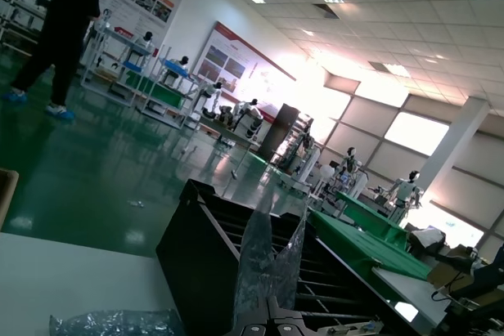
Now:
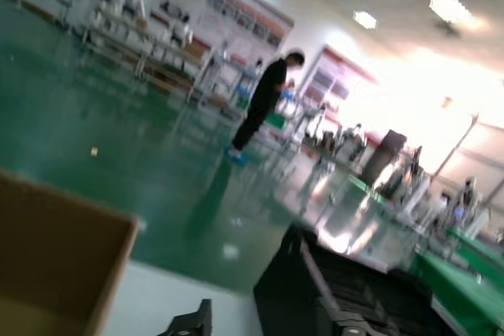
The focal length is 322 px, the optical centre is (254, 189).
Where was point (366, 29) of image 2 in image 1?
[255, 5]
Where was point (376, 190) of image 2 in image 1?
[275, 163]
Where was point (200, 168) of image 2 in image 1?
[92, 151]
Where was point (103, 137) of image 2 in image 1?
out of view
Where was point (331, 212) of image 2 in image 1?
[235, 188]
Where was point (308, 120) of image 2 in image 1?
[204, 98]
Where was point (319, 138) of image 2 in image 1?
[217, 113]
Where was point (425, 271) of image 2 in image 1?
[317, 227]
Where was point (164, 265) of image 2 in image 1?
hidden
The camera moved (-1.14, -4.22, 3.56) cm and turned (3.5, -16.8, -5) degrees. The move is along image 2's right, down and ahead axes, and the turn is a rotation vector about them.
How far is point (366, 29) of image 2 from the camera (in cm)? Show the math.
In image 1: (255, 5)
Lens distortion: small
With the camera's turn undone = (255, 5) rotated by (-3.5, 16.8, 5) degrees = (366, 27)
Shift in y = 27 - 29 = -2 px, too small to triangulate
Depth: about 687.4 cm
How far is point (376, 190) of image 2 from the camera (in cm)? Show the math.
In image 1: (275, 163)
Lens distortion: small
With the camera's turn undone = (275, 163) rotated by (-3.5, 16.8, 5) degrees = (376, 188)
Shift in y = 188 - 190 = -2 px, too small to triangulate
Depth: about 705.1 cm
